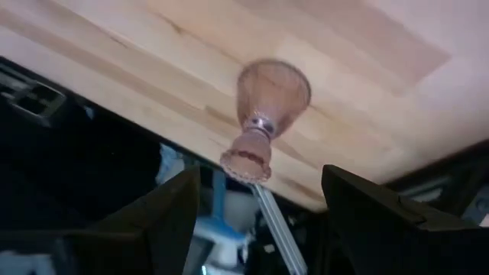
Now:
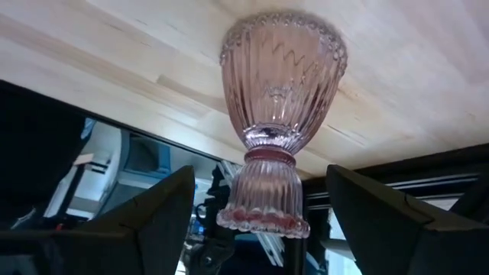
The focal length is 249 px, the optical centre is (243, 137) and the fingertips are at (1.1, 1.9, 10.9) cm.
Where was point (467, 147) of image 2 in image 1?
[443, 159]
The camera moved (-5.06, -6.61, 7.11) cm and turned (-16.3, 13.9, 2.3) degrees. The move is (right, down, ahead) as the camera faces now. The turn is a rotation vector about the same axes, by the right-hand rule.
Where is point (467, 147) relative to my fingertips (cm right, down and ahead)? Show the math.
In image 1: (443, 159)
Lens distortion: small
Without the rotation = (443, 159) rotated by (16.3, -13.9, -2.3) degrees = (360, 83)
Disparity in x = 360 - 467 = -107 px
Pixels from centre = 360 - 243 = 117 px
Depth = (focal length × move right - pixels from centre × move ahead) / disparity = (249 × (-5.06) - 117 × 7.11) / (-107) = (-1259.94 - 831.87) / (-107) = -2091.81 / (-107) = 19.5 cm
Right of the camera ≈ 17.8 cm
Down from the camera ≈ 0.8 cm
Offset = (right, down, depth) - fingertips = (17.8, 0.8, 19.5) - (1.1, 1.9, 10.9) = (16.7, -1.1, 8.6) cm
Between the fingers? no
